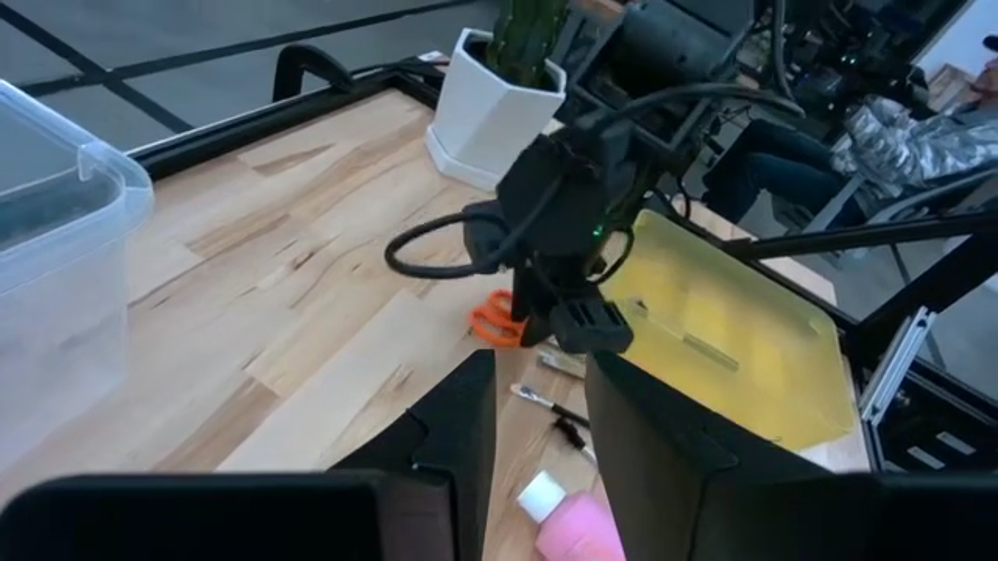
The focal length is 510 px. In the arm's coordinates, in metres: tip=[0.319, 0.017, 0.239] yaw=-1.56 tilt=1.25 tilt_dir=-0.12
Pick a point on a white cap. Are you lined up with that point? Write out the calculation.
White cap: pixel (541, 496)
Going straight down, the gripper lands: below the picture
Offset right in the picture ≈ 0.098 m
Offset up in the picture ≈ 0.093 m
Picture right, in the arm's axes = (cos(yaw), sin(yaw)) = (cos(-1.56), sin(-1.56)) = (0.011, -1.000)
Picture up, in the arm's axes = (-sin(yaw), cos(yaw)) = (1.000, 0.011)
Move = offset right × picture right + offset up × picture up = 0.098 × (0.011, -1.000) + 0.093 × (1.000, 0.011) = (0.094, -0.097) m
Target = tip + move = (0.319, 0.017) + (0.094, -0.097) = (0.413, -0.080) m
Length of the move = √(0.094² + (-0.097)²) = 0.135 m
Lined up (within 0.02 m)? 0.135 ≥ 0.02, so no
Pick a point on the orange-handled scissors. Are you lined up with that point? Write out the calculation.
Orange-handled scissors: pixel (490, 318)
Going straight down, the gripper lands: below the picture
Offset right in the picture ≈ 0.064 m
Offset up in the picture ≈ 0.261 m
Picture right, in the arm's axes = (cos(yaw), sin(yaw)) = (cos(-1.56), sin(-1.56)) = (0.011, -1.000)
Picture up, in the arm's axes = (-sin(yaw), cos(yaw)) = (1.000, 0.011)
Move = offset right × picture right + offset up × picture up = 0.064 × (0.011, -1.000) + 0.261 × (1.000, 0.011) = (0.262, -0.061) m
Target = tip + move = (0.319, 0.017) + (0.262, -0.061) = (0.581, -0.044) m
Length of the move = √(0.262² + (-0.061)²) = 0.269 m
Lined up (within 0.02 m)? 0.269 ≥ 0.02, so no
